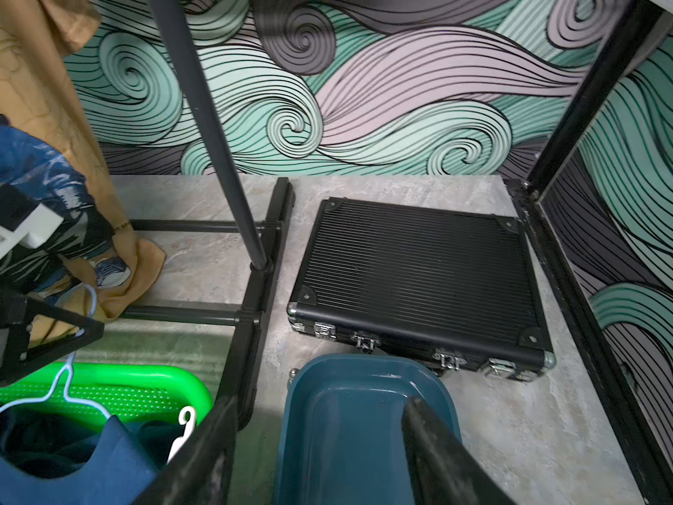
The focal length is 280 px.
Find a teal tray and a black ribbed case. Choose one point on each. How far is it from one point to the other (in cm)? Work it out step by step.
Teal tray: pixel (338, 436), depth ≈ 31.4 cm
Black ribbed case: pixel (418, 280), depth ≈ 35.8 cm
Difference in the image plane ≈ 18.8 cm
Depth difference = 35.8 - 31.4 = 4.4 cm
Total distance = sqrt(difference in the image plane^2 + depth difference^2) = sqrt(18.8^2 + 4.4^2) = 19.3 cm
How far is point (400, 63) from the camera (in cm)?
44.7
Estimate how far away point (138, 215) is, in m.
0.569
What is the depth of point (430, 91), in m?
0.469
